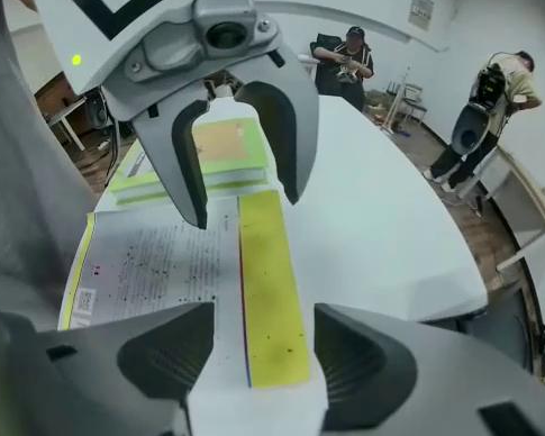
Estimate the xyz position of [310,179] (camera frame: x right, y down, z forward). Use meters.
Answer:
(0.060, -0.060, 0.259)

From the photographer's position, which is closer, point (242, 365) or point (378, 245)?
point (242, 365)

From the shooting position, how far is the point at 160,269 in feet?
0.551

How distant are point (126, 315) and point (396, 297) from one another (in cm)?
29.9

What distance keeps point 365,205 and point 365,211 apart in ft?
0.043

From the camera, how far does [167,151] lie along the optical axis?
0.339ft

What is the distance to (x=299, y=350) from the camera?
0.382 ft

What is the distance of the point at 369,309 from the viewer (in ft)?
0.496

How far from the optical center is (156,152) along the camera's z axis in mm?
102

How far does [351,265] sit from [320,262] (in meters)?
0.036

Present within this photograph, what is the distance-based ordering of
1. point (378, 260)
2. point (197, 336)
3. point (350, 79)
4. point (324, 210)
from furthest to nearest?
1. point (350, 79)
2. point (324, 210)
3. point (378, 260)
4. point (197, 336)

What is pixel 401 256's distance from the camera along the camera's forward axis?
18.6 cm

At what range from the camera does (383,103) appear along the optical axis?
7.044 ft

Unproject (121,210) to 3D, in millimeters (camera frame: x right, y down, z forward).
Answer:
(-242, -13, 215)

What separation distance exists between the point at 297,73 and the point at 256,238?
156mm

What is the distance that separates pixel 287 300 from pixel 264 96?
0.173m

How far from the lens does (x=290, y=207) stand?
0.226m

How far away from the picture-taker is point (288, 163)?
13.3cm

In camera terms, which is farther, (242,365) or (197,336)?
(242,365)

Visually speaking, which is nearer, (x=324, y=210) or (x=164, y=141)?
(x=164, y=141)

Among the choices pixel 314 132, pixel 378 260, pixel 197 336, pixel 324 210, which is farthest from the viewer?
pixel 324 210

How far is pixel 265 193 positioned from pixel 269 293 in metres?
0.130

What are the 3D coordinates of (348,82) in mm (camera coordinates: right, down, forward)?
(787, -1359, 1378)
